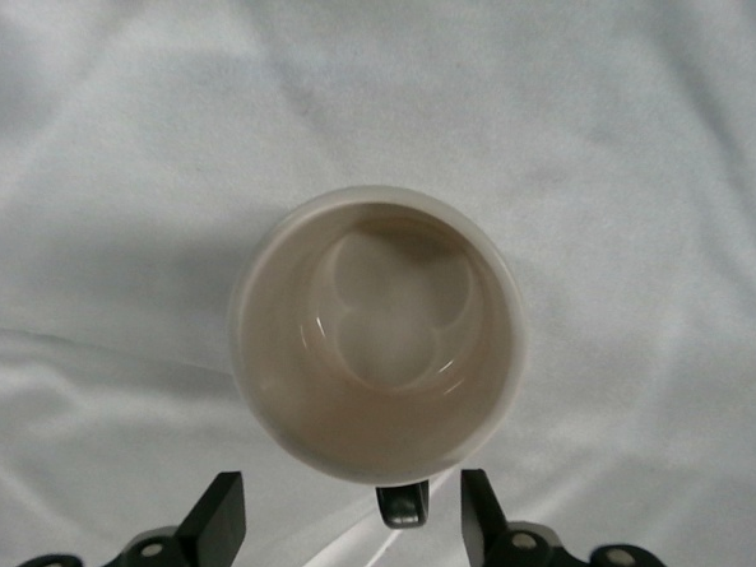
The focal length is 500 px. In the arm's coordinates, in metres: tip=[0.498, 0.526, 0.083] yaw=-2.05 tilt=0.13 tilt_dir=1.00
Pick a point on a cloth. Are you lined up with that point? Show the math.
Cloth: pixel (610, 136)
Spot straight below the gripper: (353, 487)
Offset right in the image ≈ 0.101 m
Offset up in the image ≈ 0.128 m
Image right, in the arm's axes = (cos(yaw), sin(yaw)) = (cos(-2.05), sin(-2.05)) = (-0.461, -0.887)
Image up, in the arm's axes = (-sin(yaw), cos(yaw)) = (0.887, -0.461)
Move = offset right * image right + offset up * image up = 0.101 * (-0.461, -0.887) + 0.128 * (0.887, -0.461) = (0.067, -0.149) m
New position = tip + move = (0.498, 0.526) + (0.067, -0.149) = (0.565, 0.377) m
Length of the move = sqrt(0.067^2 + (-0.149)^2) = 0.163 m
Lined up (within 0.02 m)? 0.163 >= 0.02, so no
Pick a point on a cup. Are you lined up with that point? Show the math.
Cup: pixel (378, 328)
Spot straight below the gripper: (353, 487)
Offset right in the image ≈ -0.001 m
Offset up in the image ≈ 0.045 m
Image right, in the arm's axes = (cos(yaw), sin(yaw)) = (cos(-2.05), sin(-2.05)) = (-0.461, -0.887)
Image up, in the arm's axes = (-sin(yaw), cos(yaw)) = (0.887, -0.461)
Move = offset right * image right + offset up * image up = -0.001 * (-0.461, -0.887) + 0.045 * (0.887, -0.461) = (0.040, -0.020) m
New position = tip + move = (0.498, 0.526) + (0.040, -0.020) = (0.538, 0.506) m
Length of the move = sqrt(0.040^2 + (-0.020)^2) = 0.045 m
Lined up (within 0.02 m)? 0.045 >= 0.02, so no
